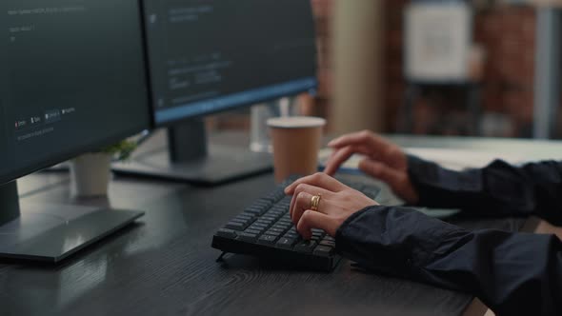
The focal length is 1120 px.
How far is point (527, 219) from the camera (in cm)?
159.7
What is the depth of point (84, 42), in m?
1.516
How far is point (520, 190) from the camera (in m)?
1.638
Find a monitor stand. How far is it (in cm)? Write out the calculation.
Location: (194, 158)
Edges: (114, 164), (272, 160)
Span in pixels = √((272 − 114)² + (164 − 160)²) = 158 px
Actual span ≈ 26.8 cm
Distance from the camera = focal length × actual span / span in pixels = 1120 × 26.8 / 158 = 190.0 cm
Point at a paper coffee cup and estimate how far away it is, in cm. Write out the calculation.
Location: (295, 145)
Edges: (286, 178), (301, 116)
Span in pixels = √((301 − 286)² + (178 − 116)²) = 64 px
Actual span ≈ 10.0 cm
Distance from the camera = focal length × actual span / span in pixels = 1120 × 10.0 / 64 = 175.0 cm
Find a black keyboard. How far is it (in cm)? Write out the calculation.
Location: (279, 233)
Edges: (212, 237), (374, 197)
Span in pixels = √((374 − 212)² + (237 − 197)²) = 167 px
Actual span ≈ 20.7 cm
Distance from the camera = focal length × actual span / span in pixels = 1120 × 20.7 / 167 = 138.8 cm
